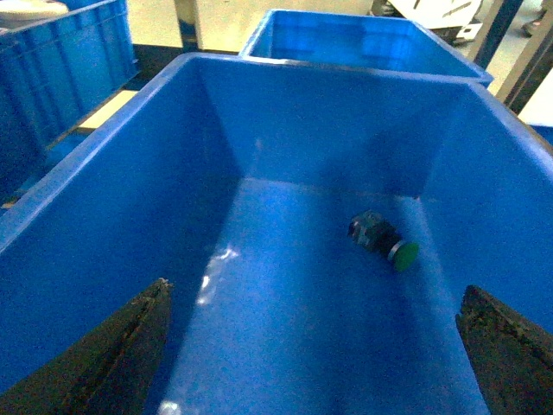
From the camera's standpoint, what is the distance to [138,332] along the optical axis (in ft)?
0.260

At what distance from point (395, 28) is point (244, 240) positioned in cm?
62.7

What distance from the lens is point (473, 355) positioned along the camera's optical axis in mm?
93

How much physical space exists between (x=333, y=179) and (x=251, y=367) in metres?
0.282

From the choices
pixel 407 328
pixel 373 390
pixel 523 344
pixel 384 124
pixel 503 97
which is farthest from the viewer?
pixel 503 97

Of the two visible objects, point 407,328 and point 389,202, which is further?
point 389,202

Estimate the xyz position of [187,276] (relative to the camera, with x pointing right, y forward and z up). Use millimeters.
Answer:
(-102, 372, -66)

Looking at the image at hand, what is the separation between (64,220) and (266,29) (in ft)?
1.870

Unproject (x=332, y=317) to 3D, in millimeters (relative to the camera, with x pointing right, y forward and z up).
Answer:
(50, 346, -103)

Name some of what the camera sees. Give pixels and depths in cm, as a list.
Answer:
- green button [385,239]: 39.1 cm

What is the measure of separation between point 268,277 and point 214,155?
199 millimetres

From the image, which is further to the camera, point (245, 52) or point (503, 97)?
point (503, 97)

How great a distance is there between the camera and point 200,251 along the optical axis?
0.399 m

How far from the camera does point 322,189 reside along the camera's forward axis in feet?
1.628

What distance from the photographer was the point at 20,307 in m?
0.179

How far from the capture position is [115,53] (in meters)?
0.727

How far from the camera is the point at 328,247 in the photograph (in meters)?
0.414

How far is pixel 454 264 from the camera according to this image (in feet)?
1.225
